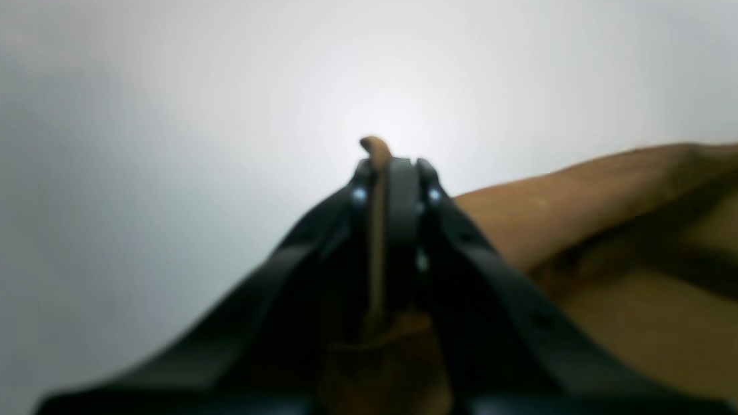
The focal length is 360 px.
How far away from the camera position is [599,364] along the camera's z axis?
2.07 inches

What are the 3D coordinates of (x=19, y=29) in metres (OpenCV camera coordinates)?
(-0.252, -0.129, 0.267)

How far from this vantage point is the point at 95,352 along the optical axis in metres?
0.188

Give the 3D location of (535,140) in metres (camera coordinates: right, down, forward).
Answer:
(0.100, -0.041, 0.213)

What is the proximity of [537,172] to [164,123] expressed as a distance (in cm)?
22.9

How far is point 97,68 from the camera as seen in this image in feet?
0.820

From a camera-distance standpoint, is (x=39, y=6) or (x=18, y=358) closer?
(x=18, y=358)

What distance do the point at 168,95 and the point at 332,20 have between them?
0.391 ft

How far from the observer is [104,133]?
0.760ft

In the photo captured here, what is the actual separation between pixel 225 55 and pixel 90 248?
14.3 cm

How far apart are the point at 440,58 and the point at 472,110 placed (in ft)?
0.142

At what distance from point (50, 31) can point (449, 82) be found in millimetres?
285

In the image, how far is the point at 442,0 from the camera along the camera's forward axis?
0.822ft

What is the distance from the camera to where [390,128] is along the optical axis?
0.219 meters

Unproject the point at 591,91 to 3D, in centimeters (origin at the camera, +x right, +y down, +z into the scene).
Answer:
(14.1, -7.4, 22.1)

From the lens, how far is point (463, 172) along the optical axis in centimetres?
20.8

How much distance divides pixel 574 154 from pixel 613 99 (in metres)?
0.050

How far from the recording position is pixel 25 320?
0.644 ft

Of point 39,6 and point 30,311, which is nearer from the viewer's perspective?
point 30,311

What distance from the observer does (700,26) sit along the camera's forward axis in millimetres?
233
